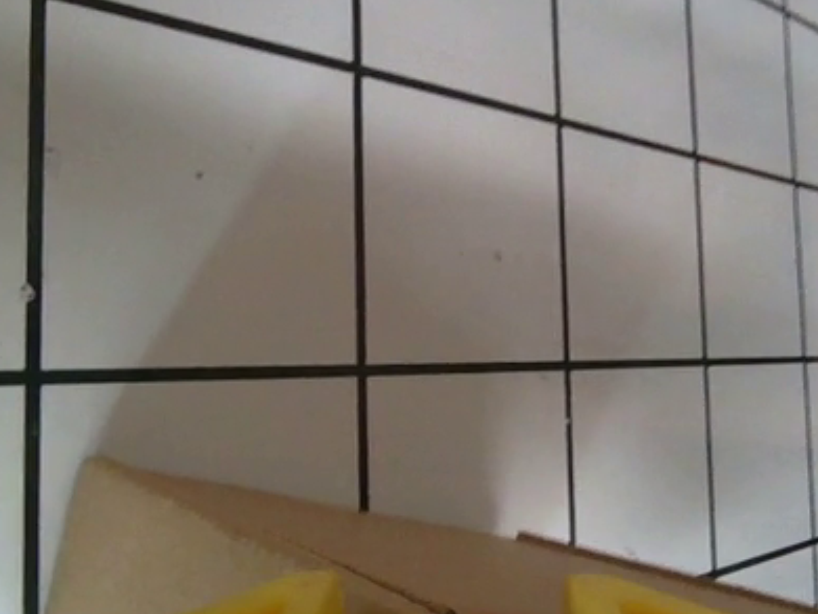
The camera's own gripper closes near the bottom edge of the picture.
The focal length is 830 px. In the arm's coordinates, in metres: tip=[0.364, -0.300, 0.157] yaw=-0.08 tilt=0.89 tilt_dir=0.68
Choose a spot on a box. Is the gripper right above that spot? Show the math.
Box: pixel (189, 537)
Going straight down, the gripper lands at: (447, 612)
Offset right in the picture ≈ 0.001 m
Offset up in the picture ≈ 0.000 m
Picture right, in the arm's axes = (cos(yaw), sin(yaw)) = (cos(-0.08), sin(-0.08)) = (0.997, -0.080)
Picture up, in the arm's axes = (-sin(yaw), cos(yaw)) = (0.080, 0.997)
Move = offset right × picture right + offset up × picture up = 0.001 × (0.997, -0.080) + 0.000 × (0.080, 0.997) = (0.001, 0.000) m
Target = tip + move = (0.364, -0.300) + (0.001, 0.000) = (0.365, -0.300) m
Length of the move = √(0.001² + 0.000²) = 0.001 m
Lined up (within 0.02 m)? 0.001 < 0.02, so yes
